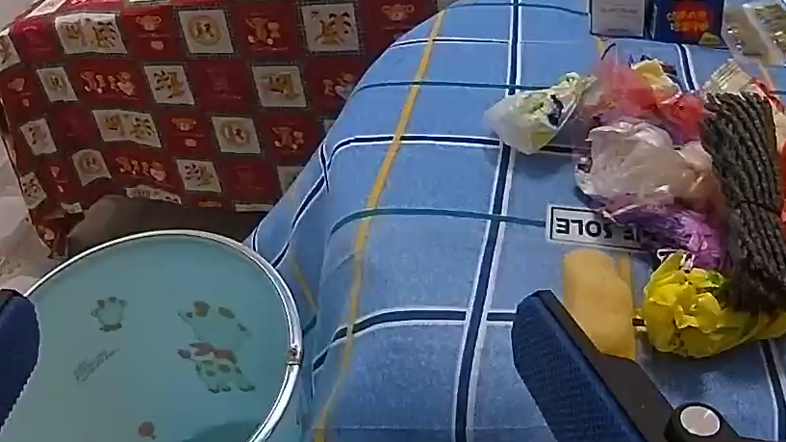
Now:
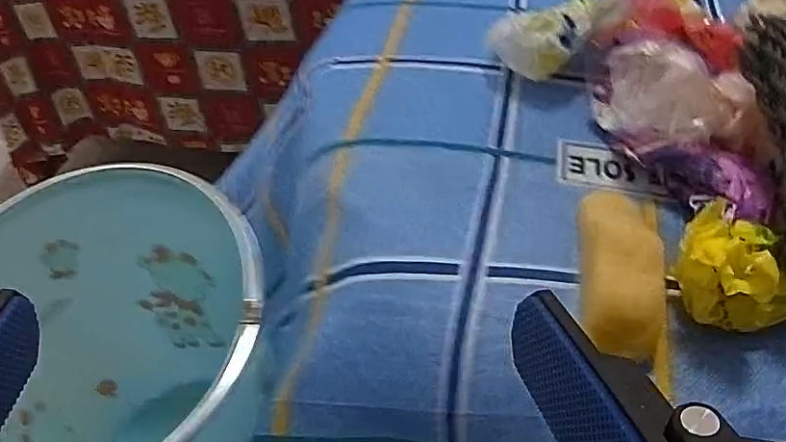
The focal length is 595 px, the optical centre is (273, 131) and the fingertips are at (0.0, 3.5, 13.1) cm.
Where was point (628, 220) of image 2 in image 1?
[604, 270]
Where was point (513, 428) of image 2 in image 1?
[514, 438]
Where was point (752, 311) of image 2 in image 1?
[703, 340]
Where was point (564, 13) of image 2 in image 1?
[552, 95]
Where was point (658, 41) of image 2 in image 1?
[631, 119]
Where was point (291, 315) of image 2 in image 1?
[323, 357]
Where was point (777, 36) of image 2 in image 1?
[730, 113]
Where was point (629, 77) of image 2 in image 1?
[607, 151]
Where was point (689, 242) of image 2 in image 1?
[650, 287]
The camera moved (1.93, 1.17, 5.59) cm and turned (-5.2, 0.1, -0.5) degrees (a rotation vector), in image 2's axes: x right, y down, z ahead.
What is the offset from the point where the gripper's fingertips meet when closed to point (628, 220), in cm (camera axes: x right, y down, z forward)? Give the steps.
Match in image 1: (604, 270)
Lens distortion: too large to triangulate
Depth by eye ≈ 20.1 cm
Right of the camera ≈ 13.9 cm
Down from the camera ≈ 3.5 cm
Offset = (right, down, depth) − fingertips = (13.9, 3.5, 20.1) − (0.0, 3.5, 13.1) = (13.9, 0.0, 7.0) cm
Between the fingers? no
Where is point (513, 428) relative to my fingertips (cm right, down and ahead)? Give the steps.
Match in image 1: (514, 438)
Lens distortion: too large to triangulate
Depth by eye ≈ 18.3 cm
Right of the camera ≈ 8.6 cm
Down from the camera ≈ 10.7 cm
Offset = (right, down, depth) − fingertips = (8.6, 10.7, 18.3) − (0.0, 3.5, 13.1) = (8.6, 7.2, 5.2) cm
Between the fingers? no
